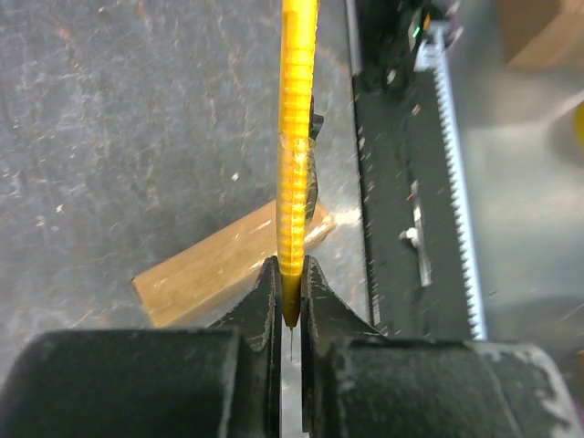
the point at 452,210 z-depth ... 44.1 cm.
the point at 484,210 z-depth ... 44.6 cm.
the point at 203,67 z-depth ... 45.7 cm.
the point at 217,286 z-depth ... 31.2 cm.
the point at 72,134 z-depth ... 42.5 cm.
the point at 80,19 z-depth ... 45.7 cm.
